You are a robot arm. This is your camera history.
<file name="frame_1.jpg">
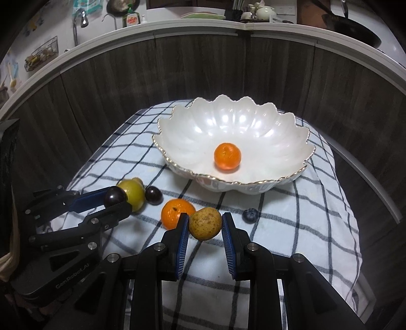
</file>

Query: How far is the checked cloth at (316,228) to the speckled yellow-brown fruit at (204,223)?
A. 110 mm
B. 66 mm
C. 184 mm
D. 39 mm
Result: C. 184 mm
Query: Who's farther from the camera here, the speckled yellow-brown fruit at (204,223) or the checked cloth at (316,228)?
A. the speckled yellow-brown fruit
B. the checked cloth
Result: B. the checked cloth
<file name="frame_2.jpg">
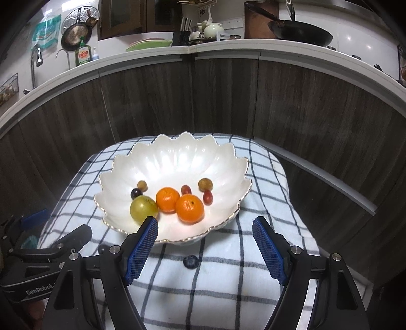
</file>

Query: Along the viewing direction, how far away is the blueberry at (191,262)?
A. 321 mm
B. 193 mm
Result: B. 193 mm
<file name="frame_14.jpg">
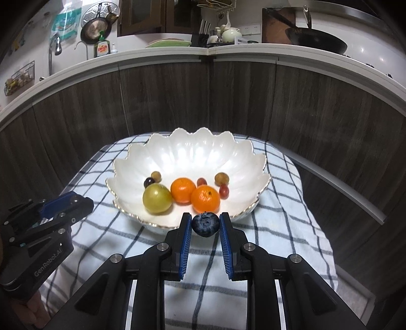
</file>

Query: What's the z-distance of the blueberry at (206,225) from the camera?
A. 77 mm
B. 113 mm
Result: B. 113 mm
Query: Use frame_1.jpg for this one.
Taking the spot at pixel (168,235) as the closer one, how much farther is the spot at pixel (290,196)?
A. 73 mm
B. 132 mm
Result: B. 132 mm
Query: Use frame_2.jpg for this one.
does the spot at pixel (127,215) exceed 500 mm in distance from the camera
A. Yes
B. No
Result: B. No
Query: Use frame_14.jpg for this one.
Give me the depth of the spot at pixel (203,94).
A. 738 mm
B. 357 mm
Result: A. 738 mm
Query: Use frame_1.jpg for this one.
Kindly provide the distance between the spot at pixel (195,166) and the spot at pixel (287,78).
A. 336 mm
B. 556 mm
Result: B. 556 mm
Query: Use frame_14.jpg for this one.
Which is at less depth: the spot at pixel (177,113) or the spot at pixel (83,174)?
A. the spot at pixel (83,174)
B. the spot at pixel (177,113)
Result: A. the spot at pixel (83,174)
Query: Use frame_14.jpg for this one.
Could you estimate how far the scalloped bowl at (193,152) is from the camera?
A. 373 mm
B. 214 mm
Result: A. 373 mm
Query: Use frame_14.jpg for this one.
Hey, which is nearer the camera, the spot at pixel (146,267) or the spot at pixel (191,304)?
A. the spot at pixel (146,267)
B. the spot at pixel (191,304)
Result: A. the spot at pixel (146,267)
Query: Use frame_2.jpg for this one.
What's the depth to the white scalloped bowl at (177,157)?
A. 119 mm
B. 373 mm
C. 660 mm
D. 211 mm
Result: B. 373 mm
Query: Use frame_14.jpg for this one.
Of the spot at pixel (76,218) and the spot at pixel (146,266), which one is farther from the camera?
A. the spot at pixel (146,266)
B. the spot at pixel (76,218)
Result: B. the spot at pixel (76,218)
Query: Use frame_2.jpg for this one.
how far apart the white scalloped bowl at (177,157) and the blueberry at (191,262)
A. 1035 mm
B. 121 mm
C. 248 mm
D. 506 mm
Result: C. 248 mm
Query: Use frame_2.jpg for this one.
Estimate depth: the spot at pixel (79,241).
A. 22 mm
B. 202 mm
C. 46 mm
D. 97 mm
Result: D. 97 mm
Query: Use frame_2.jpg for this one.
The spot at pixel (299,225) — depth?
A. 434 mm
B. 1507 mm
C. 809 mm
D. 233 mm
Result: D. 233 mm
